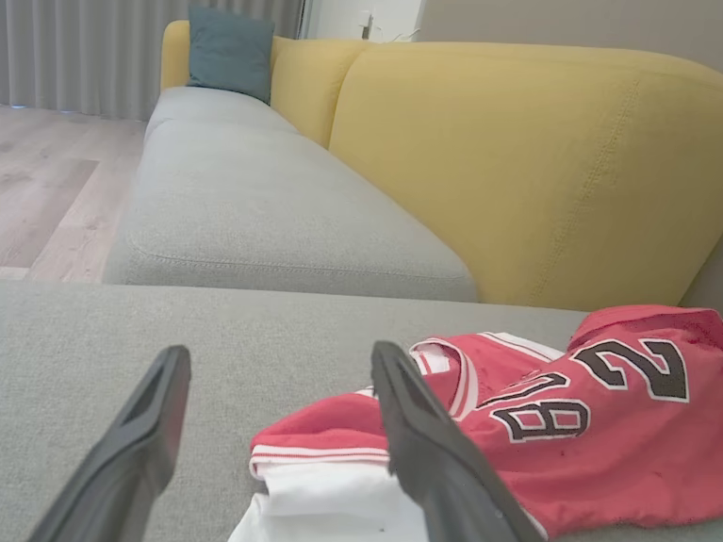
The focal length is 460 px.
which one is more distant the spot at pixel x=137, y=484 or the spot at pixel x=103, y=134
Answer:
The spot at pixel x=103, y=134 is further away.
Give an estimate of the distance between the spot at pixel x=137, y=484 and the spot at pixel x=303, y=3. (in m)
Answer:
approx 3.92 m
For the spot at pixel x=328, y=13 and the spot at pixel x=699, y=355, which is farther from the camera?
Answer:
The spot at pixel x=328, y=13.
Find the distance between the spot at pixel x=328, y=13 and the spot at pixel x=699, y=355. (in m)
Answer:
Best guess: 3.01 m.
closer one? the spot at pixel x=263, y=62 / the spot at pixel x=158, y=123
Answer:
The spot at pixel x=158, y=123 sits closer.
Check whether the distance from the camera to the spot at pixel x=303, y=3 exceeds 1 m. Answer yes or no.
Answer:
Yes
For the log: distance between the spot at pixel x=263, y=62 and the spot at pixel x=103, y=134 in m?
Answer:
Roughly 1.08 m in a straight line.
